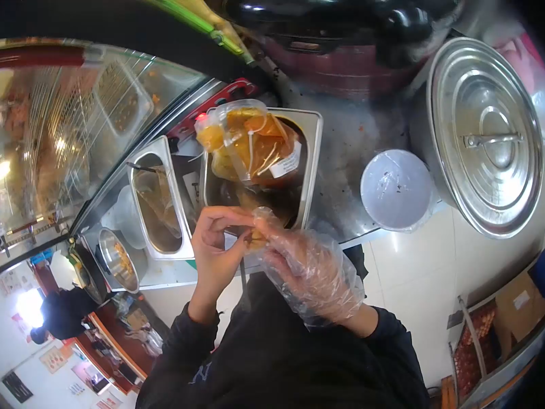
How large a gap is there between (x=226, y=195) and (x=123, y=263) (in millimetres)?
508

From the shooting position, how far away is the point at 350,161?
1.008 ft

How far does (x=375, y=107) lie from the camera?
0.901 feet

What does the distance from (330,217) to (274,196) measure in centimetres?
9.8

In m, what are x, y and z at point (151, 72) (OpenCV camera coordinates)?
(-0.183, -0.209, 0.242)

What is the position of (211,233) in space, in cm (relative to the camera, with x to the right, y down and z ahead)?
(-7.3, 3.5, 24.5)

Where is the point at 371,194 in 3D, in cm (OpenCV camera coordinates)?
(14.7, -1.5, 28.6)

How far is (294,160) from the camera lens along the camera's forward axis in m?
0.227

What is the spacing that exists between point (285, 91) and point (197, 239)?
0.893ft

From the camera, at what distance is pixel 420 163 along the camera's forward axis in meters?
0.212

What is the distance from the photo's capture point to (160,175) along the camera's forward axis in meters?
0.255

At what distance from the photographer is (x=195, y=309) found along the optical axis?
25.5 cm

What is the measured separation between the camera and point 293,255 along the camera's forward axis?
0.678ft

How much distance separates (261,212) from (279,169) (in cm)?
5.3

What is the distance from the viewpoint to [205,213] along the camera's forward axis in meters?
0.230

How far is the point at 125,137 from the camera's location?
0.270 meters
